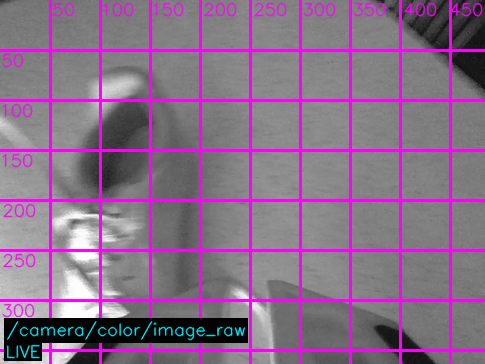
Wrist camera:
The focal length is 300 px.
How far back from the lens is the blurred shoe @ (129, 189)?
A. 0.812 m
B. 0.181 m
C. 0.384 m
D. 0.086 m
B.
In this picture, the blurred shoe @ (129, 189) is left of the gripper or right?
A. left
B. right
A.
